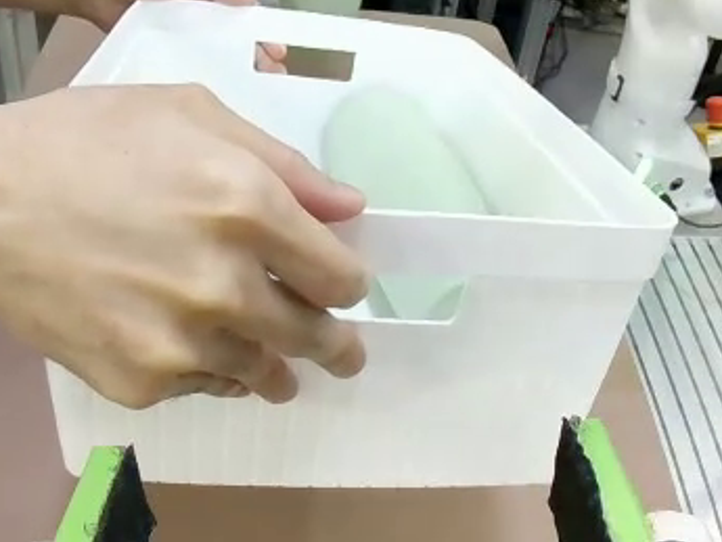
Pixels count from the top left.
Could you estimate how far pixel column 624, row 434 is from the camera, in cm? Answer: 57.7 centimeters
Could you estimate how far pixel column 528, row 438 is from the camera, in cm? Answer: 33.7 centimeters
Could you estimate how far pixel column 622, row 520 is from the camera, in cm? Answer: 10.8 centimeters
Could you estimate how far pixel column 74, row 153 is from the camera, in cm? Answer: 19.5 centimeters
Could you estimate how far pixel column 51, row 201 is from the camera, in cm? Answer: 19.1 centimeters
Could you estimate how far pixel column 44, row 149 is from the camera, in cm? Answer: 19.3 centimeters
